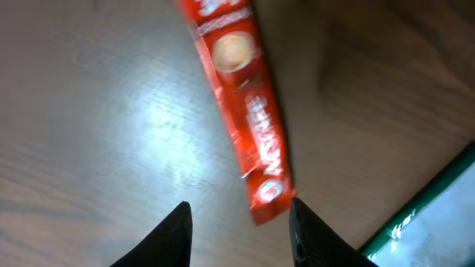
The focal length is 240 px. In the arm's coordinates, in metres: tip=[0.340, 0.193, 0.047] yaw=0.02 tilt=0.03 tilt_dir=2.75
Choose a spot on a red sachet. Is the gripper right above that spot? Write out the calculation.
Red sachet: at (241, 104)
Where the gripper would land: (238, 156)
Error right in the image ≈ 0.002 m
Error up in the image ≈ 0.033 m
Image right, in the arm's axes = (cos(yaw), sin(yaw)) = (cos(0.02), sin(0.02)) = (1.000, 0.020)
Image up, in the arm's axes = (-sin(yaw), cos(yaw)) = (-0.020, 1.000)
Move = error right * image right + error up * image up = 0.002 * (1.000, 0.020) + 0.033 * (-0.020, 1.000) = (0.001, 0.033) m
New position = tip + move = (0.340, 0.193) + (0.001, 0.033) = (0.341, 0.226) m
Length of the move = sqrt(0.001^2 + 0.033^2) = 0.033 m
Lined up (within 0.02 m)? 0.033 >= 0.02, so no
